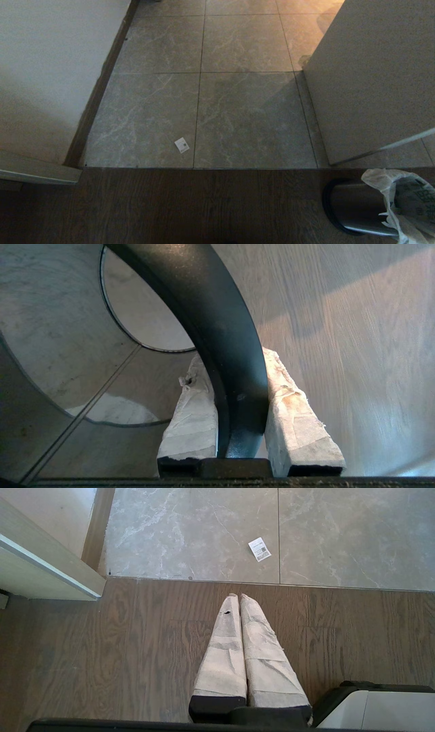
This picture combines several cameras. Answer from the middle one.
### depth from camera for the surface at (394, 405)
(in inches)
27.8in

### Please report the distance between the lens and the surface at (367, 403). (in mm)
689mm

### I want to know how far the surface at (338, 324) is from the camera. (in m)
0.562m

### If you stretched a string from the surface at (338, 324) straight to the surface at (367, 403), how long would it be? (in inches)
12.1in

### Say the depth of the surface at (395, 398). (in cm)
69.5cm

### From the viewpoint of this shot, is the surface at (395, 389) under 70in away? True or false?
true

